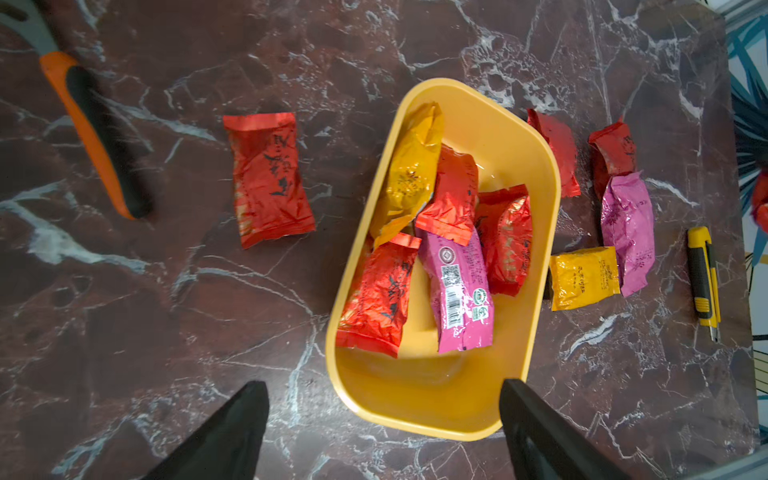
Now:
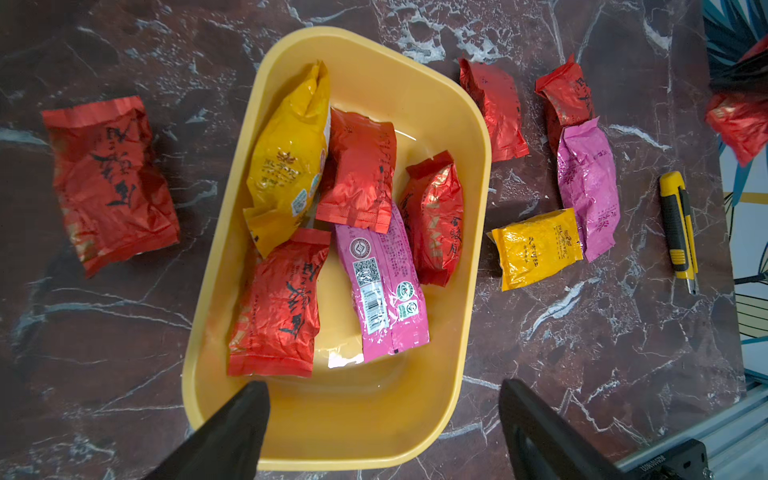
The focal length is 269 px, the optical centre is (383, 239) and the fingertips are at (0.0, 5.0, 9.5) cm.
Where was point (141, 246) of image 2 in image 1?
[284, 229]
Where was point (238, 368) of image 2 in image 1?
[342, 341]
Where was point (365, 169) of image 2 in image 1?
[457, 191]
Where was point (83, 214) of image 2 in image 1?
[250, 198]
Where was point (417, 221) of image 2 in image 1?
[492, 239]
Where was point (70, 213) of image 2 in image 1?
[242, 196]
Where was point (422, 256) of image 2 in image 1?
[494, 269]
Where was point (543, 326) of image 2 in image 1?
[579, 349]
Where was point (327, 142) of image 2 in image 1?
[437, 166]
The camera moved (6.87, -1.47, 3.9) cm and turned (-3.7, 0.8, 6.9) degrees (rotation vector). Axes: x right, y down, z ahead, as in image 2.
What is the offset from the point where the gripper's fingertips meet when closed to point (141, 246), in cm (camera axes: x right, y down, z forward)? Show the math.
Same point in image 1: (284, 229)
Lens distortion: small
Without the rotation = (284, 229) rotated by (3.7, -0.8, -6.9) degrees = (278, 224)
Parallax in x = 278 − 141 = 137 px
Pixels from centre = 278 − 383 = -105 px
Depth = (focal length × move right − pixels from centre × move ahead) ÷ parallax = (269 × 6.87 − (-105) × 3.9) ÷ 137 = (1848.03 − (-409.5)) ÷ 137 = 2257.53 ÷ 137 = 16.5 cm
Right of the camera = (x − centre x) × depth ÷ focal length = (141 − 383) × 16.5 ÷ 269 = -14.8 cm
Down from the camera = (y − centre y) × depth ÷ focal length = (246 − 239) × 16.5 ÷ 269 = 0.4 cm
From the fingertips = (right, down, depth) − fingertips = (-14.8, 0.4, 16.5) − (0.0, 5.0, 9.5) = (-14.8, -4.6, 7.0) cm
Between the fingers? no
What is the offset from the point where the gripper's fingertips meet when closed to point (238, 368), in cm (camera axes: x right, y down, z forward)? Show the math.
Same point in image 1: (342, 341)
Lens distortion: small
Without the rotation = (342, 341) rotated by (3.7, -0.8, -6.9) degrees = (350, 326)
Parallax in x = 350 − 238 = 112 px
Pixels from centre = 350 − 383 = -33 px
Depth = (focal length × move right − pixels from centre × move ahead) ÷ parallax = (269 × 6.87 − (-33) × 3.9) ÷ 112 = (1848.03 − (-128.7)) ÷ 112 = 1976.73 ÷ 112 = 17.6 cm
Right of the camera ≈ -9.4 cm
Down from the camera ≈ 8.0 cm
From the fingertips = (right, down, depth) − fingertips = (-9.4, 8.0, 17.6) − (0.0, 5.0, 9.5) = (-9.4, 3.0, 8.1) cm
Between the fingers? no
